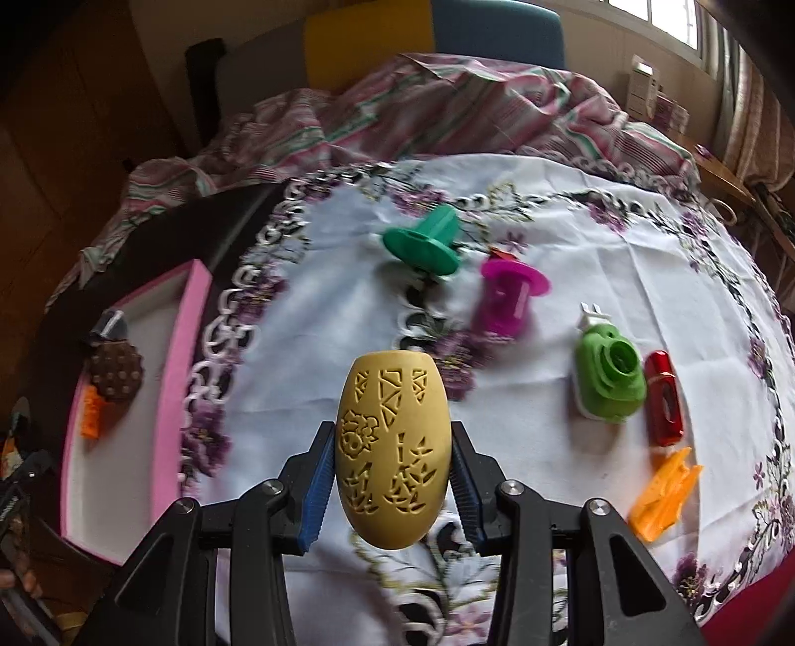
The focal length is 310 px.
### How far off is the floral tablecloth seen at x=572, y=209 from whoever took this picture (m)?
About 0.281 m

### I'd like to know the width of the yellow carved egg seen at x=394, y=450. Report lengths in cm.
About 4.1 cm

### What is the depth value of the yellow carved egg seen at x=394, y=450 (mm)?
About 96 mm

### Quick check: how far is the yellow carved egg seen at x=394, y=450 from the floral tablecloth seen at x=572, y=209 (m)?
About 0.339 m

